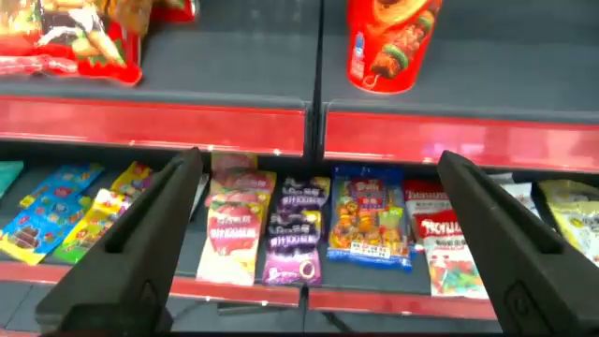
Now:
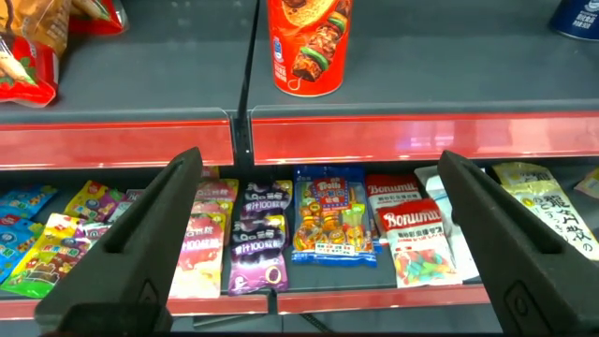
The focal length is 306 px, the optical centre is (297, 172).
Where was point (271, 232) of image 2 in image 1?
[307, 227]
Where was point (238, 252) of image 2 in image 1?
[273, 243]
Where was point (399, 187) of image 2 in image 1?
[437, 194]
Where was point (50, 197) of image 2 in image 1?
[98, 174]
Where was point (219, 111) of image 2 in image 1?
[297, 102]
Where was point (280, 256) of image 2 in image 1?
[315, 251]
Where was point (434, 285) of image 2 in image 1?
[470, 298]
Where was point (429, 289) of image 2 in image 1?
[464, 301]
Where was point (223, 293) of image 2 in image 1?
[257, 282]
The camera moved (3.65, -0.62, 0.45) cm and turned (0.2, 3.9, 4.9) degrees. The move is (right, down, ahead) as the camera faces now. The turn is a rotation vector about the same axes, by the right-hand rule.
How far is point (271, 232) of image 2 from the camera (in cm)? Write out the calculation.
Same point in image 1: (307, 227)
Lens distortion: small
Corrected for the turn = (307, 227) rotated by (-0.2, -3.9, -4.9) degrees = (291, 228)
Shift in x = 291 - 271 = 20 px
Pixels from centre = 291 - 297 = -6 px
Depth = (focal length * move right - pixels from centre * move ahead) / shift = (306 * 3.65 - (-6) * 0.45) / 20 = (1116.9 - (-2.7)) / 20 = 1119.6 / 20 = 56.0 cm
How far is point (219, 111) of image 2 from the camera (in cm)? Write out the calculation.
Same point in image 1: (297, 102)
Lens distortion: small
Corrected for the turn = (297, 102) rotated by (-0.2, -3.9, -4.9) degrees = (270, 104)
Shift in x = 270 - 219 = 51 px
Pixels from centre = 270 - 297 = -27 px
Depth = (focal length * move right - pixels from centre * move ahead) / shift = (306 * 3.65 - (-27) * 0.45) / 51 = (1116.9 - (-12.15)) / 51 = 1129.05 / 51 = 22.1 cm
